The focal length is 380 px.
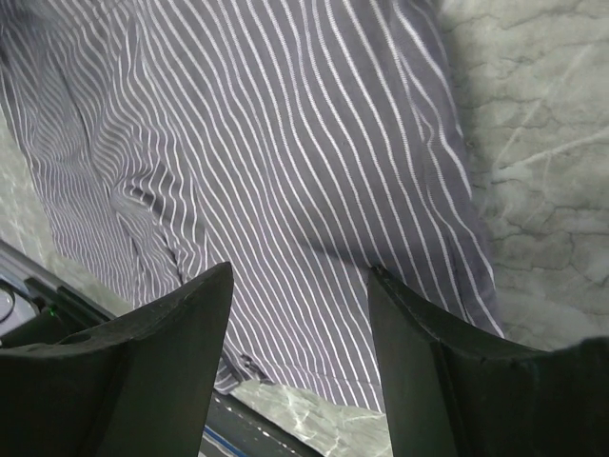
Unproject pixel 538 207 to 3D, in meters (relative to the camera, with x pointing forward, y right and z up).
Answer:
(0.106, 0.064, 0.006)

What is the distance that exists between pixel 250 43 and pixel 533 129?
99 millimetres

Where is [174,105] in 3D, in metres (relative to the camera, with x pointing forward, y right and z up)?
(0.175, -0.065, 0.057)

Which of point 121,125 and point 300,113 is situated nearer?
point 300,113

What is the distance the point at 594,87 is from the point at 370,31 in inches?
2.36

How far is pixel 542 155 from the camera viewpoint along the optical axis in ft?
0.33

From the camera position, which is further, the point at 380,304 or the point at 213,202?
the point at 213,202

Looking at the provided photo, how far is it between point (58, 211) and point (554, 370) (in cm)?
38.5

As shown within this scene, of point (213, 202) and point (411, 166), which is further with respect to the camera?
point (213, 202)

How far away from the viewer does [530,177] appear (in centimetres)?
10.4

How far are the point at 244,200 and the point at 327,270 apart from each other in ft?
0.17

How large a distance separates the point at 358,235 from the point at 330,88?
5.6cm

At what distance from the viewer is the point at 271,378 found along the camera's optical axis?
229mm

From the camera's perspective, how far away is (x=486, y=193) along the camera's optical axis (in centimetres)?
11.2

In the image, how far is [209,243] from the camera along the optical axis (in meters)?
0.20

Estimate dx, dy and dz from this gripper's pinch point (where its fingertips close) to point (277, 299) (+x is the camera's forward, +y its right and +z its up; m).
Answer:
(0.043, -0.012, -0.019)

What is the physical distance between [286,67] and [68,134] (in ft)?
0.64

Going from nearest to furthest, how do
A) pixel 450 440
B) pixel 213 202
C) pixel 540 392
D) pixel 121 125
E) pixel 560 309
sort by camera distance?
pixel 540 392 < pixel 450 440 < pixel 560 309 < pixel 213 202 < pixel 121 125

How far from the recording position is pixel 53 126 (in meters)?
0.26

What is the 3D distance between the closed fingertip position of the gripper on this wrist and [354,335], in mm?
48

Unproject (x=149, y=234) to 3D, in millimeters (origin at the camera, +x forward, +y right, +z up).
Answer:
(239, -104, -5)

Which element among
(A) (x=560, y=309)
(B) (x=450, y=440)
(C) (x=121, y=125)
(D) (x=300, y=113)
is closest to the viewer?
(B) (x=450, y=440)

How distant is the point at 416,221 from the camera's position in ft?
0.43

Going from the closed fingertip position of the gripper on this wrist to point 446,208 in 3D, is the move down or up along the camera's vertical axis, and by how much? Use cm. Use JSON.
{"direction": "up", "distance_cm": 2.4}

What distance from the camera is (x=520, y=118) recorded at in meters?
0.10

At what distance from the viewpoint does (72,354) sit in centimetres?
5.8

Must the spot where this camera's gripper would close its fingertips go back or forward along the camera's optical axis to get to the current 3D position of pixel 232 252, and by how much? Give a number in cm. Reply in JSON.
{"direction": "forward", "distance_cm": 4.7}
